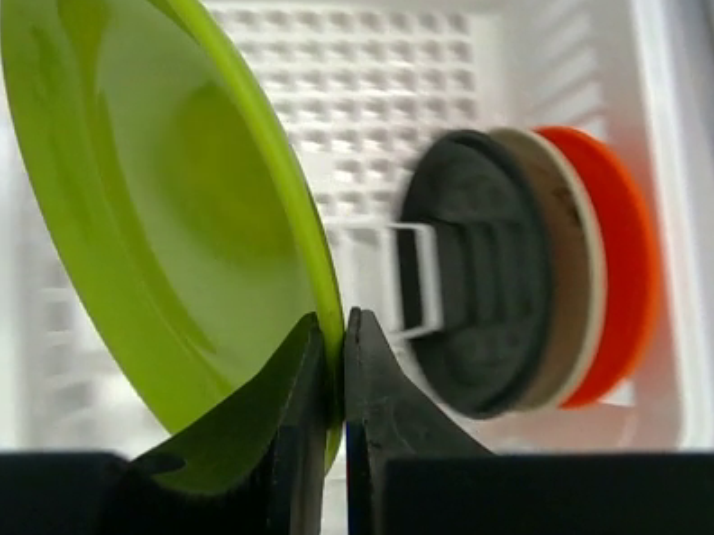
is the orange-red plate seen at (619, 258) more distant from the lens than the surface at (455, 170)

no

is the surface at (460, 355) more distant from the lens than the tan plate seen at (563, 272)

yes

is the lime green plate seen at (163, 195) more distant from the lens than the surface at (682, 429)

no

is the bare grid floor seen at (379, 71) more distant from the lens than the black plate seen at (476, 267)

yes

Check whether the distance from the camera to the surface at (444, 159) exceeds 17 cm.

yes

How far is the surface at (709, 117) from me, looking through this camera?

roughly 0.513 m

